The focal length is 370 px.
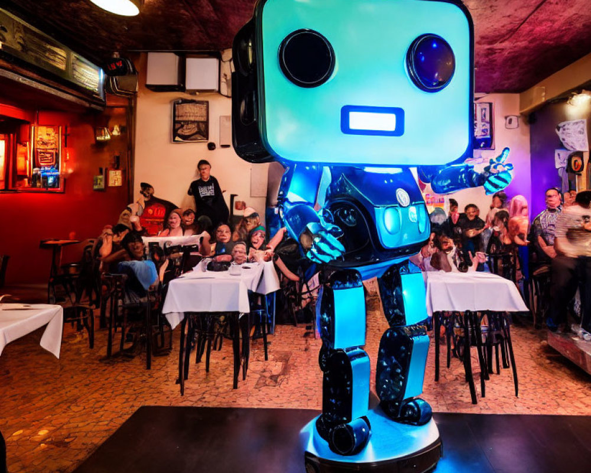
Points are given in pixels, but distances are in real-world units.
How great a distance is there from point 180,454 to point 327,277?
40.9 inches

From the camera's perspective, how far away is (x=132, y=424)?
1.89m

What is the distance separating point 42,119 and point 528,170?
8026 millimetres

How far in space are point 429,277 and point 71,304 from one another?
3.68 metres

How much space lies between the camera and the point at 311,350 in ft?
12.6

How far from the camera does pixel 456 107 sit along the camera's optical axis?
4.12ft

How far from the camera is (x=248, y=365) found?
3381mm

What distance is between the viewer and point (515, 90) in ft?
20.0

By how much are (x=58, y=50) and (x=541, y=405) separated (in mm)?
6285

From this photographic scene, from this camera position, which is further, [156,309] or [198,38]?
[198,38]

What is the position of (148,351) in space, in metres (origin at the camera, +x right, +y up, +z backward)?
(-1.29, -1.00, -3.21)

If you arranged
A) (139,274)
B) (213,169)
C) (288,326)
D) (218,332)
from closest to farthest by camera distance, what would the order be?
1. (218,332)
2. (139,274)
3. (288,326)
4. (213,169)

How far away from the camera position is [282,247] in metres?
4.80

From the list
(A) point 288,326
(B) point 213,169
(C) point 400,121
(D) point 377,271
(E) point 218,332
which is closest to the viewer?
(C) point 400,121

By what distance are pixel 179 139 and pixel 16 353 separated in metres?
3.44

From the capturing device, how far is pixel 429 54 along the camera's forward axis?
3.97ft

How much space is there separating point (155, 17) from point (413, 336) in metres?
4.73

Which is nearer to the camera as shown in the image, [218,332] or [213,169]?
[218,332]

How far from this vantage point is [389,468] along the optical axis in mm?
1295

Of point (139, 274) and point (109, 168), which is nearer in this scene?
point (139, 274)

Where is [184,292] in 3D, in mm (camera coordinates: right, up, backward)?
(-835, -423, -2756)

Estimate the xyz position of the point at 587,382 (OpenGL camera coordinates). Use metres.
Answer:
(2.33, -1.17, -2.93)

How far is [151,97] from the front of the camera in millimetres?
5695
